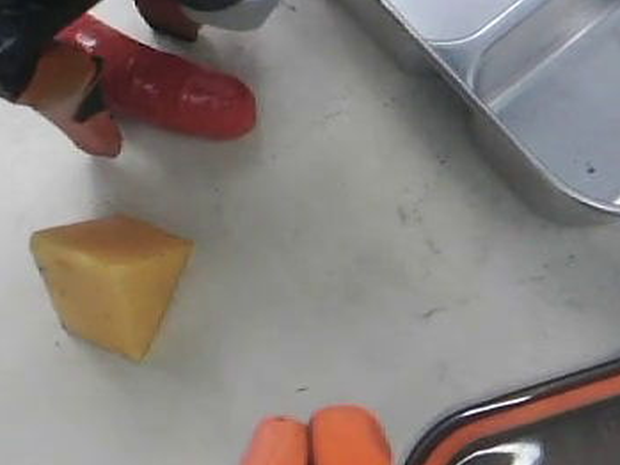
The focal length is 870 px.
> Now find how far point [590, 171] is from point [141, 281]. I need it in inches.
7.2 inches
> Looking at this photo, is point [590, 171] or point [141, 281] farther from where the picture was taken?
point [590, 171]
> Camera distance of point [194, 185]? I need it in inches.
13.9 inches
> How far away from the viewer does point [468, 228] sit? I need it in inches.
13.6 inches
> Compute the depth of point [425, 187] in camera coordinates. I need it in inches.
13.8 inches
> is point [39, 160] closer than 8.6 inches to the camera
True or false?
false
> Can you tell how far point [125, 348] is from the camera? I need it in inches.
12.5 inches
